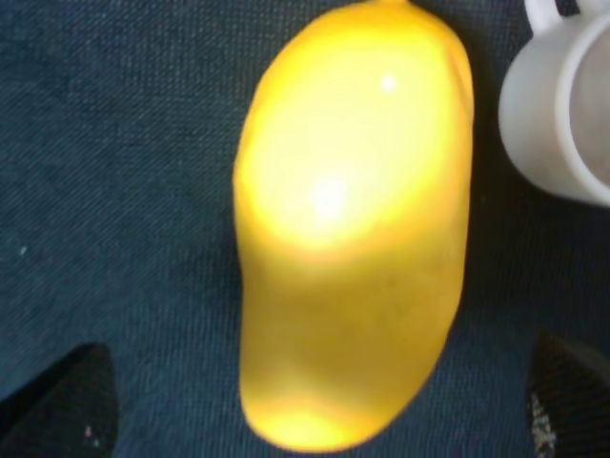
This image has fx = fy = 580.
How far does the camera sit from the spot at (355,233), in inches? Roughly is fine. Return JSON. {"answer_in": 5}
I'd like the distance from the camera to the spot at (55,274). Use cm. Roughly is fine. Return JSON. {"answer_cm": 17}
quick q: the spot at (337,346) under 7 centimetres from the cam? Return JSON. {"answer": false}
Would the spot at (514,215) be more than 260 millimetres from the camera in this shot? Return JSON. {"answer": false}
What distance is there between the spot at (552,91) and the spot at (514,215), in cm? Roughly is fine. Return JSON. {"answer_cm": 5}
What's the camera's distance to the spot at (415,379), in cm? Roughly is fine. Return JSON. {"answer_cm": 15}
